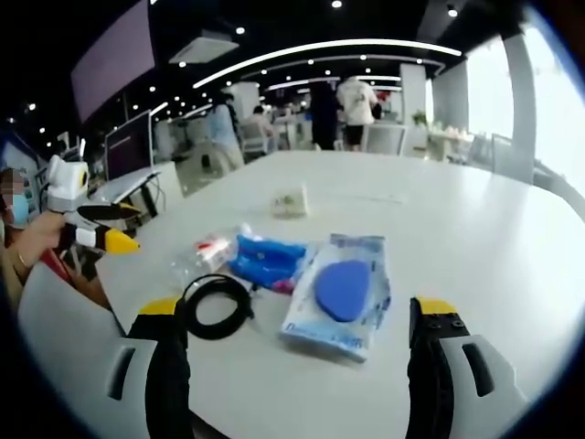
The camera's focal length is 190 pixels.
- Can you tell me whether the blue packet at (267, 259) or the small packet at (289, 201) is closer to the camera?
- the blue packet
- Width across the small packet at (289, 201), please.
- 82 millimetres
